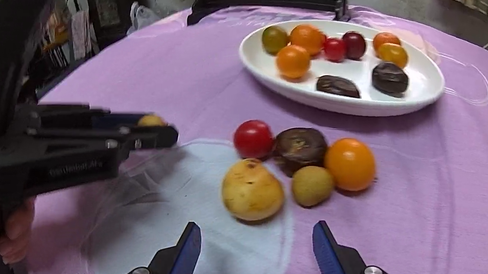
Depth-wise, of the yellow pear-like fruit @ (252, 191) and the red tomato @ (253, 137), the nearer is the yellow pear-like fruit.
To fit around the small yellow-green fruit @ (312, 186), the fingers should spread 2.8 cm.
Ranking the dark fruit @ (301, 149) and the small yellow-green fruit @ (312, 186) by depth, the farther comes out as the dark fruit.
